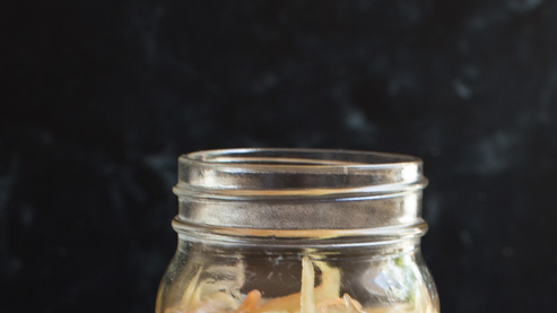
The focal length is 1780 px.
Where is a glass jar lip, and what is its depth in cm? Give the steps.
Position in the image: (296, 172)
Edges: (179, 172), (423, 172)
Span in the image = 423 − 179 = 244 px
Real span ≈ 7.1 cm
Distance from the camera = focal length × real span / span in the image = 1780 × 7.1 / 244 = 51.8 cm
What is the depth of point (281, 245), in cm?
51.0
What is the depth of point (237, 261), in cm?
51.6
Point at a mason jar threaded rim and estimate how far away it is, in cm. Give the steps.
Position in the image: (299, 194)
Edges: (175, 194), (421, 197)
Span in the image = √((421 − 175)² + (197 − 194)²) = 246 px
Real span ≈ 7.1 cm
Distance from the camera = focal length × real span / span in the image = 1780 × 7.1 / 246 = 51.4 cm
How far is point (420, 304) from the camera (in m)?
0.530
